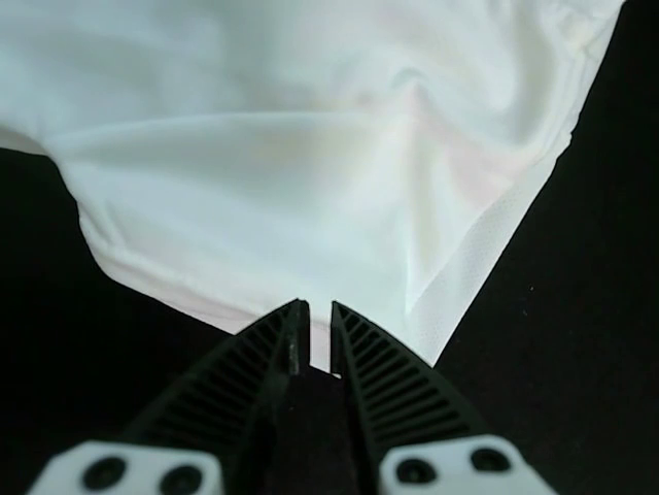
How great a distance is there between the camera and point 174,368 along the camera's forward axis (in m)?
0.177

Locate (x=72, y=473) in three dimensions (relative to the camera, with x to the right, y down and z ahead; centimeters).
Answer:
(-4.1, 3.5, 7.1)

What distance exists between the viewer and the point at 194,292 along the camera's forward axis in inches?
6.63

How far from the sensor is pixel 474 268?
175 mm

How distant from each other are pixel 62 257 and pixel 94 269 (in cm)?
1.1

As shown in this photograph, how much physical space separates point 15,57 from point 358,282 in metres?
0.136

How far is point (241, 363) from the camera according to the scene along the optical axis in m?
0.105

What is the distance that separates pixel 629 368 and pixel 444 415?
0.458 feet

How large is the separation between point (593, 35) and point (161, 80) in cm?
14.6

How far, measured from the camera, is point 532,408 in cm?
19.0

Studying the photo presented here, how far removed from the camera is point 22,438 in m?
0.180

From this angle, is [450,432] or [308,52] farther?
[308,52]

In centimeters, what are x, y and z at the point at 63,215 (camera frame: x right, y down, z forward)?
(-9.7, -1.1, 16.3)

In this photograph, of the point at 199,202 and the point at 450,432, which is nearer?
the point at 450,432

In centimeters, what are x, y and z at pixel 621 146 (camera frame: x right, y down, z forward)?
(9.9, -3.6, 16.6)

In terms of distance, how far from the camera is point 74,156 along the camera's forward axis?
154 mm

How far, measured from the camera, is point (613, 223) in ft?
0.565

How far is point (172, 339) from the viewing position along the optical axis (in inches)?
6.87

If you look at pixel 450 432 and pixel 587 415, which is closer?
pixel 450 432

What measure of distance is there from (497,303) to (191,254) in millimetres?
116

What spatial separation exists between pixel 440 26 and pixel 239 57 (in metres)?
0.067
